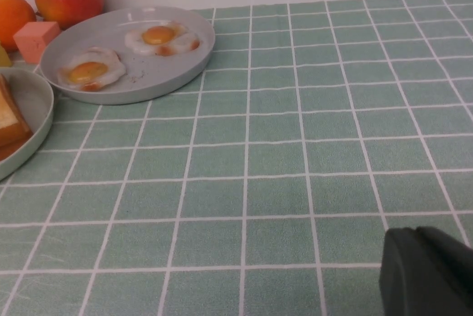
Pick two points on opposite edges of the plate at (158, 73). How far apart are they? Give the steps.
True size ≈ 18.4 cm
Edge pixels: (42, 73), (215, 38)
Apparent size = √((215 − 42)² + (73 − 38)²) = 177 px
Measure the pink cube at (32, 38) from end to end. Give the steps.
True size ≈ 4.7 cm
Edge pixels: (21, 55), (45, 21)
Apparent size = √((45 − 21)² + (55 − 21)²) = 42 px
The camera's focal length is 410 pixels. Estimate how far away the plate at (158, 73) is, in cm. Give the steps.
Distance from the camera = focal length × true size ÷ apparent size = 410 × 18.4 ÷ 177 = 42.6 cm
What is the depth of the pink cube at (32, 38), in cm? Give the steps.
Distance from the camera = focal length × true size ÷ apparent size = 410 × 4.7 ÷ 42 = 45.9 cm
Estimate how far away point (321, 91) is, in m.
0.396
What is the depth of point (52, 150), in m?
0.360
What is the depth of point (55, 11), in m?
0.480
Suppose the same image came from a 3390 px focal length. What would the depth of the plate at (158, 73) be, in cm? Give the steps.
Distance from the camera = focal length × true size ÷ apparent size = 3390 × 18.4 ÷ 177 = 352.4 cm
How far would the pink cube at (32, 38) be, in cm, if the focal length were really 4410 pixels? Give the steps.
Distance from the camera = focal length × true size ÷ apparent size = 4410 × 4.7 ÷ 42 = 493.5 cm
